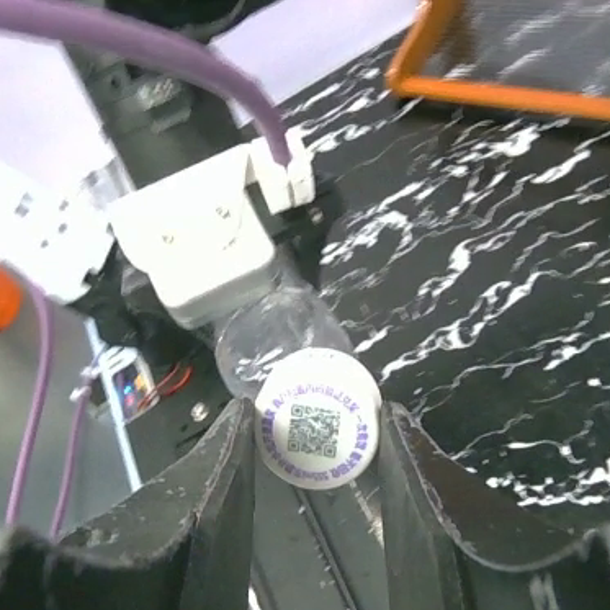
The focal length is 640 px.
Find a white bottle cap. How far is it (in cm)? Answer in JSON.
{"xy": [318, 403], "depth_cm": 14.0}
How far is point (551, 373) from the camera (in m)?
0.490
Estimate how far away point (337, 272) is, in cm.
60.1
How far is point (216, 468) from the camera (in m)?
0.102
